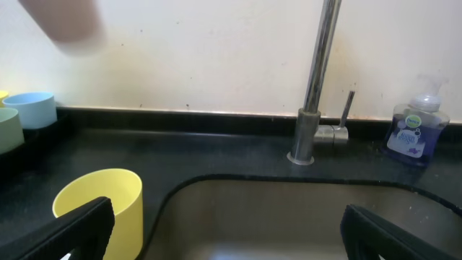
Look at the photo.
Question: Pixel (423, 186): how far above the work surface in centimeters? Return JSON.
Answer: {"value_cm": 0.0}

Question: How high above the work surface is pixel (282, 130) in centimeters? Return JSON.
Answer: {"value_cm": 1.7}

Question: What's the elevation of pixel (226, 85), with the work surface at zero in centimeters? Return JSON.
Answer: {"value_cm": 10.4}

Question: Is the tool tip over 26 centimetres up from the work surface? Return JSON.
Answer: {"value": false}

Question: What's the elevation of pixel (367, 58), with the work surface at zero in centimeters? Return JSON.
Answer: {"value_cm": 16.6}

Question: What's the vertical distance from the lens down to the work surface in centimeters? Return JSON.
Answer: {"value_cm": 24.9}

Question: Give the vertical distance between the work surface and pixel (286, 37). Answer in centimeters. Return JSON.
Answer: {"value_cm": 19.9}

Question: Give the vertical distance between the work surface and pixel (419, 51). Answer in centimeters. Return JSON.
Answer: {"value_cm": 18.2}

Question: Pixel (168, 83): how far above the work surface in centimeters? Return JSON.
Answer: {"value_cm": 10.3}

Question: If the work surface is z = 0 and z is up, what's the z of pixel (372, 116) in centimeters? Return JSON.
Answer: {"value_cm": 4.7}

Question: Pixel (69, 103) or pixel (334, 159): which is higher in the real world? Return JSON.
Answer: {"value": "pixel (69, 103)"}

